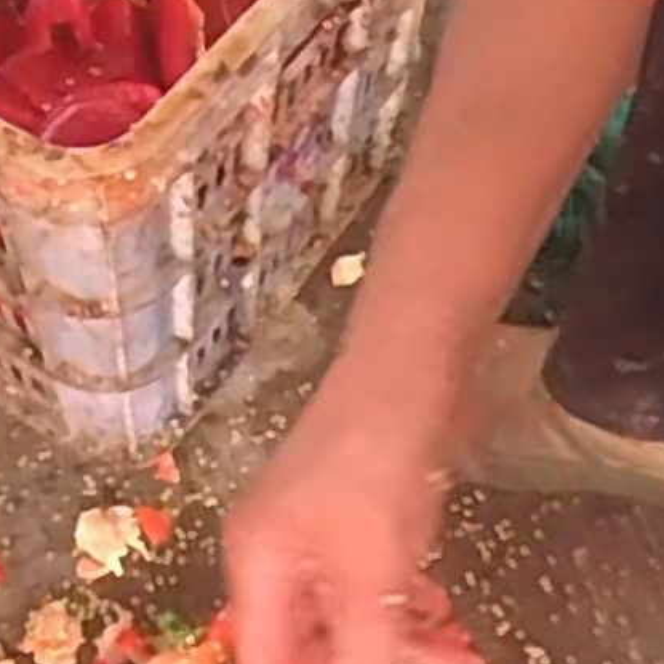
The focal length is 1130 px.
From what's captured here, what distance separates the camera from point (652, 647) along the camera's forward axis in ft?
2.156

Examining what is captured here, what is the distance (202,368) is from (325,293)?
110 mm

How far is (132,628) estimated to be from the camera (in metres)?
0.621

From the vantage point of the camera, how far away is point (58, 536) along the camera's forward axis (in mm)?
648

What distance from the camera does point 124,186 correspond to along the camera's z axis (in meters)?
0.442

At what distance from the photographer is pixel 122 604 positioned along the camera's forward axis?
630 millimetres

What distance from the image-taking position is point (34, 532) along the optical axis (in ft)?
2.119

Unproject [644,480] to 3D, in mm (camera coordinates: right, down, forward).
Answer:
(165, 79, 663)

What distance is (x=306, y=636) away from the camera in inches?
16.72

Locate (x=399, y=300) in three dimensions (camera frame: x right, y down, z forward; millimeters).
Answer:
(20, -11, 371)

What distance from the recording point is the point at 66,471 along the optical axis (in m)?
0.668

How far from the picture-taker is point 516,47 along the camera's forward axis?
14.70 inches

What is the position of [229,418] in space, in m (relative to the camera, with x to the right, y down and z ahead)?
(-0.065, 0.052, 0.700)
